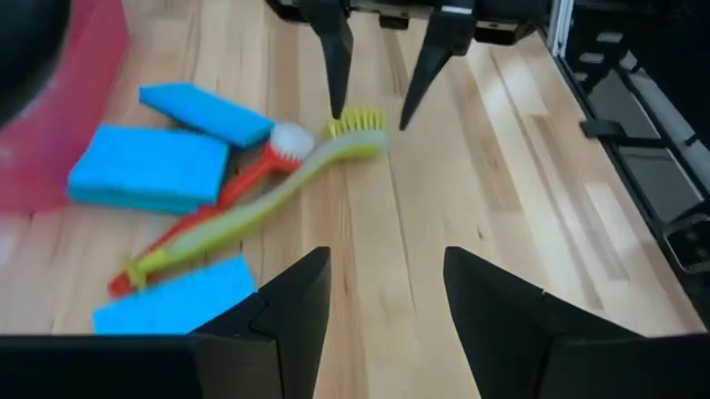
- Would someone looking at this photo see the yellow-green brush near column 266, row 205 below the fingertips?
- No.
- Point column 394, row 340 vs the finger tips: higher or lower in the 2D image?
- Lower.
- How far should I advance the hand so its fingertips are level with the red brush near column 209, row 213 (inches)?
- 6.6 in.
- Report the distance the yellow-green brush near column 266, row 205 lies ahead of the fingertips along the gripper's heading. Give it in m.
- 0.181 m.
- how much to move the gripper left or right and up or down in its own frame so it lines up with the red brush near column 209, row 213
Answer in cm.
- Left by 12.9 cm; down by 5.0 cm.
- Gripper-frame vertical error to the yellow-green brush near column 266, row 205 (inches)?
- Down by 1.9 in.
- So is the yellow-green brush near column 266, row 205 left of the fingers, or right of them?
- Left.
